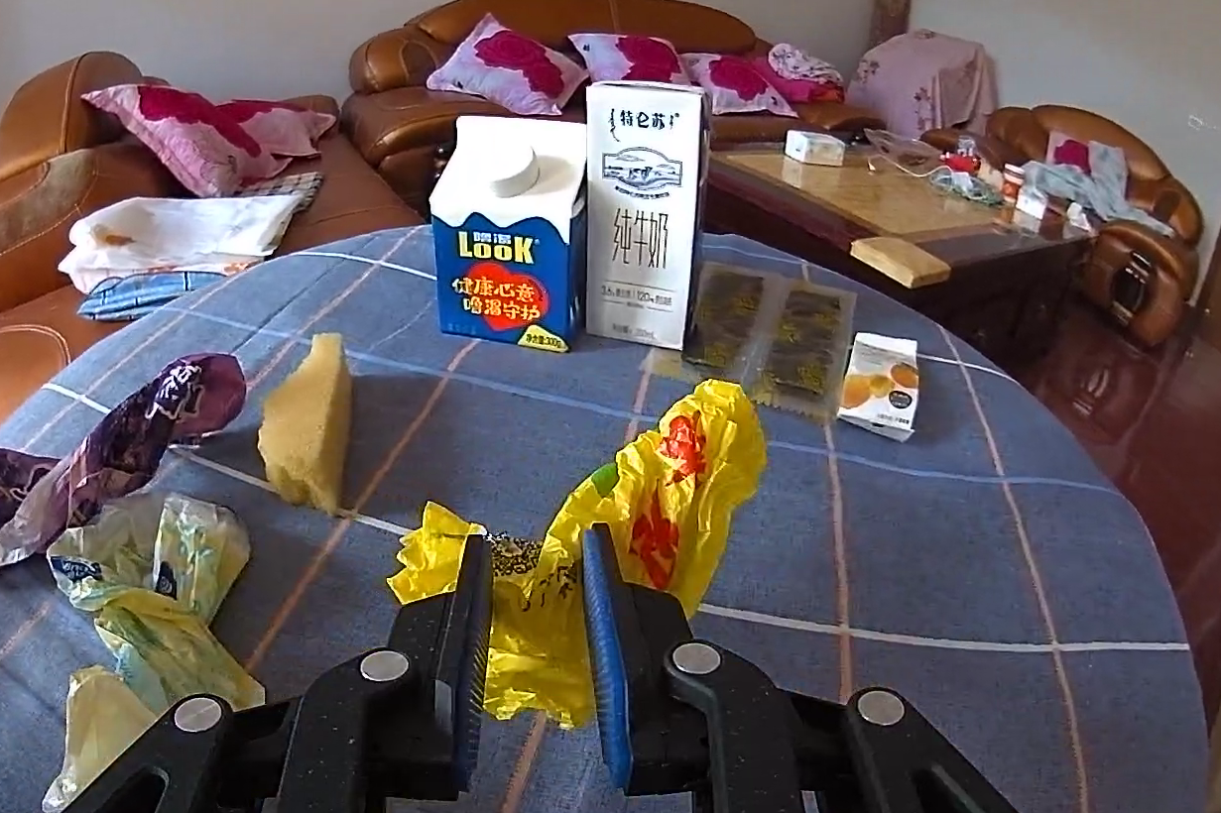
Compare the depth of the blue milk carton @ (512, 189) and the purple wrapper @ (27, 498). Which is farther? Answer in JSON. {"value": "blue milk carton"}
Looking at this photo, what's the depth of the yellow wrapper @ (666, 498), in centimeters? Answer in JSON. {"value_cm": 13.2}
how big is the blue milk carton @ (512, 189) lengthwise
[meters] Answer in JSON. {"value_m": 0.111}
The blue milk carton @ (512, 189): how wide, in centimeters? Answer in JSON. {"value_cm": 7.3}
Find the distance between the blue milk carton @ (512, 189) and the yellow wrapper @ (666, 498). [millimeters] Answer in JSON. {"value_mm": 179}
